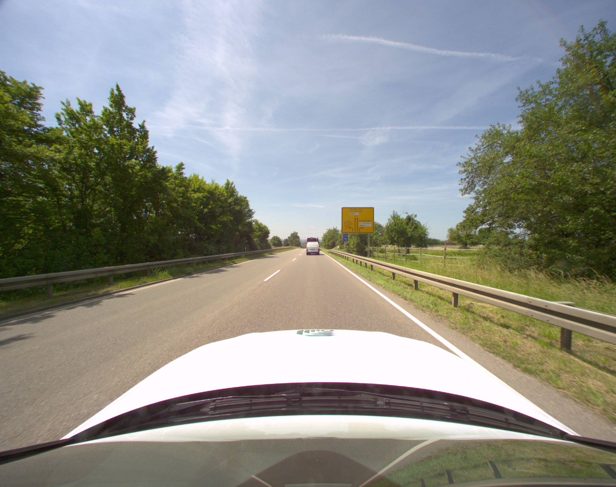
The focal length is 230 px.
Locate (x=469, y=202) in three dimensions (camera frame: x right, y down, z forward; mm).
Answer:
(11356, -2786, 16621)

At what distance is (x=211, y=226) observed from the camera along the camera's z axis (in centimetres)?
2236

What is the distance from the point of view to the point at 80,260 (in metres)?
10.5

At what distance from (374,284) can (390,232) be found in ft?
75.0

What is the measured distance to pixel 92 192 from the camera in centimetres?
1154

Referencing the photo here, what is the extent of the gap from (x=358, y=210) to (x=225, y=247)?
1544cm

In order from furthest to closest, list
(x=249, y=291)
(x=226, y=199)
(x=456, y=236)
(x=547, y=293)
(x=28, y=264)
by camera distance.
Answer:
(x=456, y=236)
(x=226, y=199)
(x=28, y=264)
(x=249, y=291)
(x=547, y=293)

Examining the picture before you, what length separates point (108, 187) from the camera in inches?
544

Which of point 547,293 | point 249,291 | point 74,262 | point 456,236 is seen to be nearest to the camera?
point 547,293

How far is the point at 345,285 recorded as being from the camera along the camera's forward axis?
27.8 ft

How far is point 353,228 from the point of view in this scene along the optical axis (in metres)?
26.8

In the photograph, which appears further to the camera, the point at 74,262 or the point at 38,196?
the point at 74,262

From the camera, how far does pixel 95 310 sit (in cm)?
568

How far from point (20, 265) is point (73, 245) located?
6.13ft

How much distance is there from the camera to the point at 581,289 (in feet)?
16.5

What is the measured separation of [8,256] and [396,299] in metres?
13.5

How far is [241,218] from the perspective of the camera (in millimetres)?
29267

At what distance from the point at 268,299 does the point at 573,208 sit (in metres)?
9.81

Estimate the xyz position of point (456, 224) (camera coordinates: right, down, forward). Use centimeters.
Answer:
(979, -119, 1560)

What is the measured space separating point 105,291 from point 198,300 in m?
3.98

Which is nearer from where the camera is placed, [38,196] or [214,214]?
[38,196]

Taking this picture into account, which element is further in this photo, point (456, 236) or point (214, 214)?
point (456, 236)

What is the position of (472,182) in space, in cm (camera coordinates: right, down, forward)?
(580, -212, 838)
